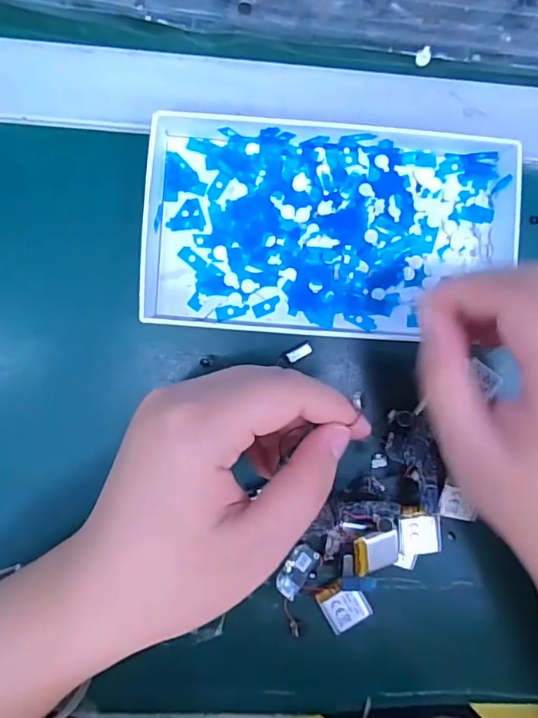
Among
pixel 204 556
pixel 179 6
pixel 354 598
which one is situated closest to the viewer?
pixel 204 556

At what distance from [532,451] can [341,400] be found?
68 millimetres

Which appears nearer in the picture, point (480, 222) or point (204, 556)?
point (204, 556)

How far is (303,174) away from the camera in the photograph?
0.839ft

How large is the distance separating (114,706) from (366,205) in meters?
0.284

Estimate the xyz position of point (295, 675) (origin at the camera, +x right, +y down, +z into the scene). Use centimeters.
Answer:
(1.4, 16.1, 27.6)

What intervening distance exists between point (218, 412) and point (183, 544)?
4.5 cm

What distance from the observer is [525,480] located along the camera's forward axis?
183 mm

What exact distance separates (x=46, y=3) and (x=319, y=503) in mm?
265

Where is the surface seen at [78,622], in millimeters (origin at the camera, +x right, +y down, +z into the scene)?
(-64, 88, 184)

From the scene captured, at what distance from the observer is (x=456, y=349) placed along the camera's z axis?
7.61 inches

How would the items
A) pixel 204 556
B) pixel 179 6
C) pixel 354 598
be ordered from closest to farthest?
pixel 204 556 → pixel 179 6 → pixel 354 598

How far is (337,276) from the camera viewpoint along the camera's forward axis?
0.857 feet

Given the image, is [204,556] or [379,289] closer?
[204,556]

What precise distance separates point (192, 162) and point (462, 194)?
13.8cm

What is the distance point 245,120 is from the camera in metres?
0.243

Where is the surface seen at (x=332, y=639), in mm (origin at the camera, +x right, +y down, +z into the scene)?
(33, 143, 276)

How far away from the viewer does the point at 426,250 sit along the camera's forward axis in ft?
0.852

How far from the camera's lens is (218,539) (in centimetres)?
17.6

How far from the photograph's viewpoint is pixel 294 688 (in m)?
0.277

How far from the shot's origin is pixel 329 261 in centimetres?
26.0
